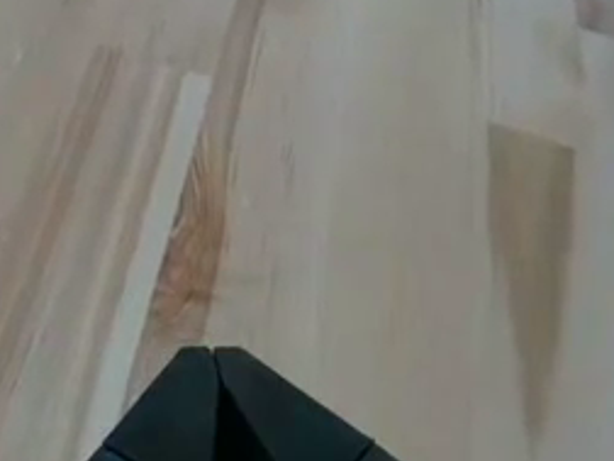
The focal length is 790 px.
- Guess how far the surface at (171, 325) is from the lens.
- About 8.0 in.
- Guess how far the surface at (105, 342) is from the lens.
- About 7.6 in.
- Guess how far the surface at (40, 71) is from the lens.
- About 9.3 in.
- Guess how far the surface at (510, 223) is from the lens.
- About 10.3 in.
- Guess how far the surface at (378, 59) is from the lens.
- About 11.4 in.
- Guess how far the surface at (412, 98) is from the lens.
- About 11.2 in.
